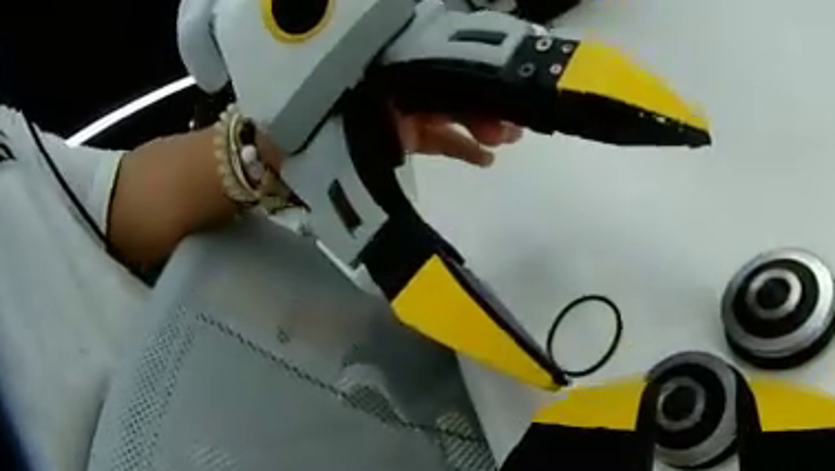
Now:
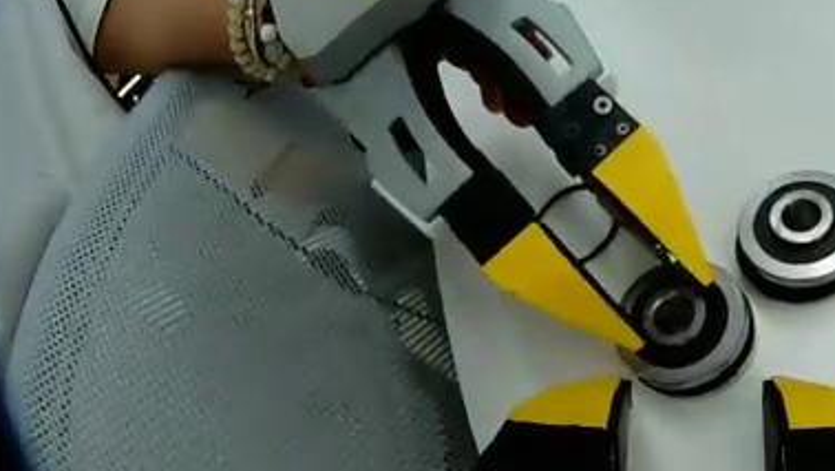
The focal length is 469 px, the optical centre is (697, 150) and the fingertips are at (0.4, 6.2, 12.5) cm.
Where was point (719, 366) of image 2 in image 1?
[722, 442]
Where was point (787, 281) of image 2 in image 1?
[772, 353]
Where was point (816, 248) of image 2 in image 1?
[792, 319]
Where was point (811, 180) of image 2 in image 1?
[778, 258]
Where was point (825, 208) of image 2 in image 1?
[793, 282]
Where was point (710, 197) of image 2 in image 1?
[697, 295]
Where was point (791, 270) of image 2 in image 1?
[774, 343]
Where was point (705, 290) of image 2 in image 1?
[702, 376]
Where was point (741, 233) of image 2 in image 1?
[726, 320]
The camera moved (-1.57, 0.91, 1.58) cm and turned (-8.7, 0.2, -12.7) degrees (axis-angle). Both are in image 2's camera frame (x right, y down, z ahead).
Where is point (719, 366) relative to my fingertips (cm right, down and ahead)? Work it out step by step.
In image 1: (722, 442)
Lens distortion: too large to triangulate
Depth by eye ≈ 12.1 cm
Right of the camera ≈ 0.6 cm
Down from the camera ≈ 6.0 cm
From the fingertips = (right, down, depth) − fingertips = (0.6, 6.0, 12.1) − (0.4, 6.2, 12.5) = (0.2, -0.2, -0.4) cm
Between the fingers? yes
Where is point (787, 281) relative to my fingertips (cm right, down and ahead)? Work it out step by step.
In image 1: (772, 353)
Lens distortion: large, but it has little effect on this depth
With the camera's turn undone = (772, 353) rotated by (8.7, -0.2, 12.7) degrees = (730, 284)
Shift in x = 730 − 787 = -57 px
Pixels from centre = 730 − 697 = 33 px
Depth = (focal length × move right − pixels from centre × move ahead) ÷ shift = (469 × (-1.57) − 33 × 1.58) ÷ (-57) = (-736.33 − 52.14) ÷ (-57) = -788.47 ÷ (-57) = 13.8 cm
Right of the camera ≈ 2.8 cm
Down from the camera ≈ 4.0 cm
From the fingertips = (right, down, depth) − fingertips = (2.8, 4.0, 13.8) − (0.4, 6.2, 12.5) = (2.4, -2.2, 1.3) cm
Between the fingers? no
